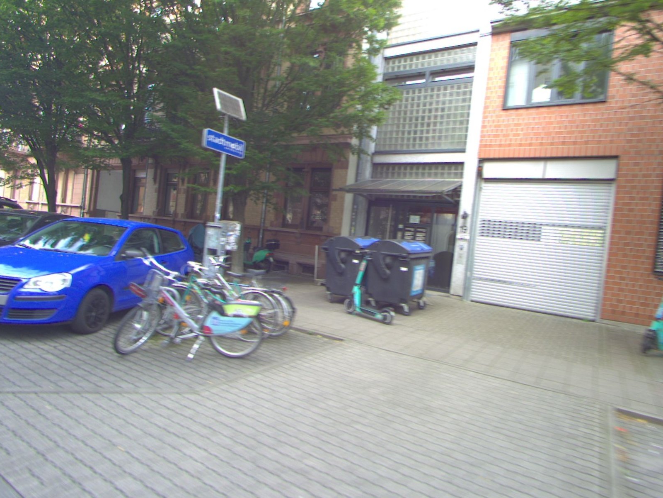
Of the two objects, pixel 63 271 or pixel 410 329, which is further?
pixel 410 329

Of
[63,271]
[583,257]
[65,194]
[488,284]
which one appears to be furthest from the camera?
[65,194]

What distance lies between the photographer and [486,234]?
10884 mm

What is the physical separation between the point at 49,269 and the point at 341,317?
4510 millimetres

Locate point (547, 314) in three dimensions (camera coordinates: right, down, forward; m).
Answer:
(5.38, 1.57, 9.91)

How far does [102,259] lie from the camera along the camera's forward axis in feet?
18.4

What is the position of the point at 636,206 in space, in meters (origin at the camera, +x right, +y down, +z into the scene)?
(6.85, -0.91, 8.90)

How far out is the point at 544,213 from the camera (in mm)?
10123

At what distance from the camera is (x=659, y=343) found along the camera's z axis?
644cm

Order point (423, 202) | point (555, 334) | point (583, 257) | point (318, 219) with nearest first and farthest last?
point (555, 334)
point (583, 257)
point (423, 202)
point (318, 219)

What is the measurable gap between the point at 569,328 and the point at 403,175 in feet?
21.1

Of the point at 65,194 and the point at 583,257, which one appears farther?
the point at 65,194

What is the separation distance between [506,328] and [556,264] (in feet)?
11.0

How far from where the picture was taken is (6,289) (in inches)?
190

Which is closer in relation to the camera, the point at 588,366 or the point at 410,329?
the point at 588,366

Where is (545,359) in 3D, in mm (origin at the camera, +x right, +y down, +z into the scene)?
(3143, 1561, 5823)

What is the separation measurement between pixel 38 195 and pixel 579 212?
28.9 m

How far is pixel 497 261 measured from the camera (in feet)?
35.1

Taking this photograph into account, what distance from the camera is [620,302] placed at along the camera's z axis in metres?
8.95

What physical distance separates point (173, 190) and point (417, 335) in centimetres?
1564

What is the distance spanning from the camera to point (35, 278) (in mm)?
4880

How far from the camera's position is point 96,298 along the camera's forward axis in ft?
17.6

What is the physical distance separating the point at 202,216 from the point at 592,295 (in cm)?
1528
